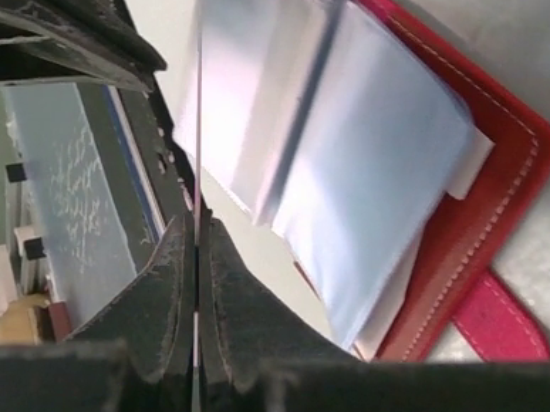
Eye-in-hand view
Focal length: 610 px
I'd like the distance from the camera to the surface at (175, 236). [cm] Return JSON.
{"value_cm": 12.5}
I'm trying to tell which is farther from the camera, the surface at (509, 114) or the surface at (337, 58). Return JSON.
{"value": "surface at (337, 58)"}
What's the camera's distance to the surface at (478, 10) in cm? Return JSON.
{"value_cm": 14.6}
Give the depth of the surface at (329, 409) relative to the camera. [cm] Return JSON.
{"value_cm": 3.3}
